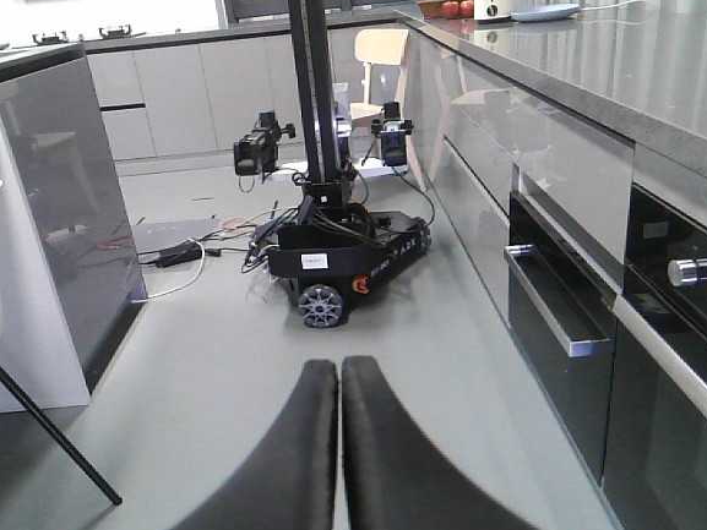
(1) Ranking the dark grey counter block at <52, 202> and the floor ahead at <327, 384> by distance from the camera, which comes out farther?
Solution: The dark grey counter block.
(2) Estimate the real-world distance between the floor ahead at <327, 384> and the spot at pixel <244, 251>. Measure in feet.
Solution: About 8.3 feet.
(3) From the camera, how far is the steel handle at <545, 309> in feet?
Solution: About 4.0 feet.
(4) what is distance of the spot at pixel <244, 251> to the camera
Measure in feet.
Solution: About 8.5 feet.
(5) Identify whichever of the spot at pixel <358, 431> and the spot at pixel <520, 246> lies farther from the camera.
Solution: The spot at pixel <520, 246>.
